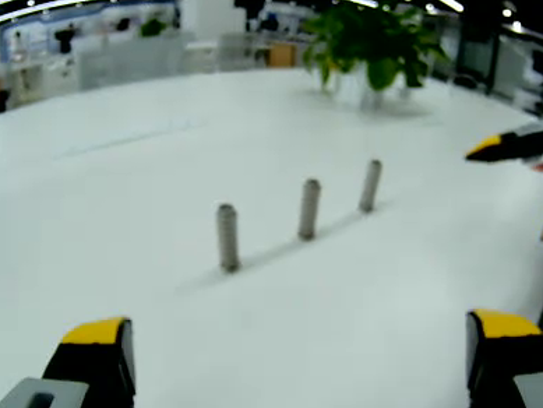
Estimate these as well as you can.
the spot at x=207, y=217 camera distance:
29.4 centimeters
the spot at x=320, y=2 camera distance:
482.8 centimeters
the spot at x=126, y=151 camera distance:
42.2 centimeters
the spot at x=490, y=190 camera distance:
36.2 centimeters
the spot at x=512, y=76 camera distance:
344.1 centimeters
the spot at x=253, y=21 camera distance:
459.5 centimeters
